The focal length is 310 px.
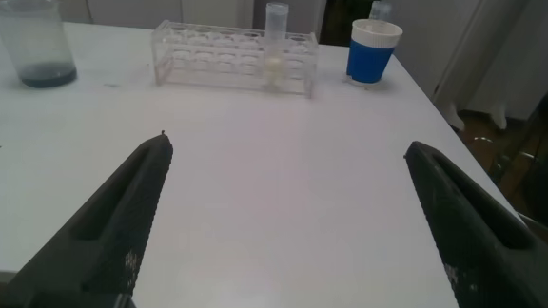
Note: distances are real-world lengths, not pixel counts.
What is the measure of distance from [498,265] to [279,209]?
0.764 ft

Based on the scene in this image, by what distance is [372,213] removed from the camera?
0.307m

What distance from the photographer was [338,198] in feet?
1.044

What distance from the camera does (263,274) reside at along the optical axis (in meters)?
0.243

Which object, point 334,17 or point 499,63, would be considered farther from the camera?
point 334,17

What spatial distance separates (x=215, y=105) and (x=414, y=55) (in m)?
1.415

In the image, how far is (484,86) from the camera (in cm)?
182.1

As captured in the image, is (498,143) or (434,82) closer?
(434,82)

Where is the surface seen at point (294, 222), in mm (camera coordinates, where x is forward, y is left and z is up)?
(287, -19, -64)

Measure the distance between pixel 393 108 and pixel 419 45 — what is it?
4.091ft

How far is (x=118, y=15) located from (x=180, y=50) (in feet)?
3.558

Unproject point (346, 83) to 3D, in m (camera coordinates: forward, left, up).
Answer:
(0.529, -0.123, 0.119)

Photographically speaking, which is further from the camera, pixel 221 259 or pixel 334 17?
pixel 334 17

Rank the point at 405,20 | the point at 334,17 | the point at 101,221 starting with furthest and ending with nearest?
the point at 334,17
the point at 405,20
the point at 101,221

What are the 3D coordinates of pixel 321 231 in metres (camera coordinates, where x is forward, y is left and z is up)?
(0.283, -0.043, -0.071)

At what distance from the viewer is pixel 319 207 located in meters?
0.305

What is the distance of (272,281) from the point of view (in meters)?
0.239

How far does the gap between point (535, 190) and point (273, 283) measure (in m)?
1.552

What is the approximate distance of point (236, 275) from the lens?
0.787 ft

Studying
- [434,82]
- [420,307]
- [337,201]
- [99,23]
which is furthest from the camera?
[434,82]

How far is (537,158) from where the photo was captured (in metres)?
1.355

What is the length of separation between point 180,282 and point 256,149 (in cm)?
17.9

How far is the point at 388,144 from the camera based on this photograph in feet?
1.322
